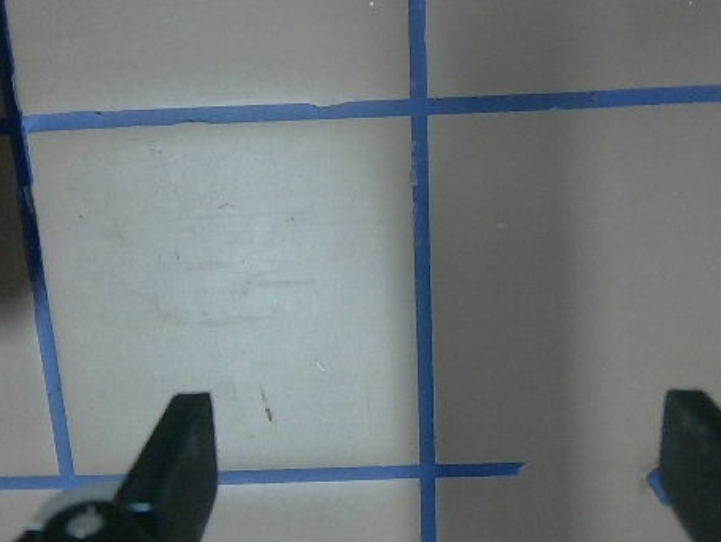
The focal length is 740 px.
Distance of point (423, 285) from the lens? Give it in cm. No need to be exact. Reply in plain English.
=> From the viewpoint of this photo, point (423, 285) is 45 centimetres away.
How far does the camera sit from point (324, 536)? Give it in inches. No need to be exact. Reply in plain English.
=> The depth of point (324, 536) is 20 inches.
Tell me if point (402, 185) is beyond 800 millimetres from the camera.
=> no
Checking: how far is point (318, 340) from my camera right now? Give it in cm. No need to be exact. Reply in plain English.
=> The distance between the lens and point (318, 340) is 47 centimetres.
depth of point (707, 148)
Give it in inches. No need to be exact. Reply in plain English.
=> Relative to the camera, point (707, 148) sits at a depth of 17 inches.
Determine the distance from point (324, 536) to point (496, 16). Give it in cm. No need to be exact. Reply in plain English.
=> The distance from point (324, 536) to point (496, 16) is 35 centimetres.
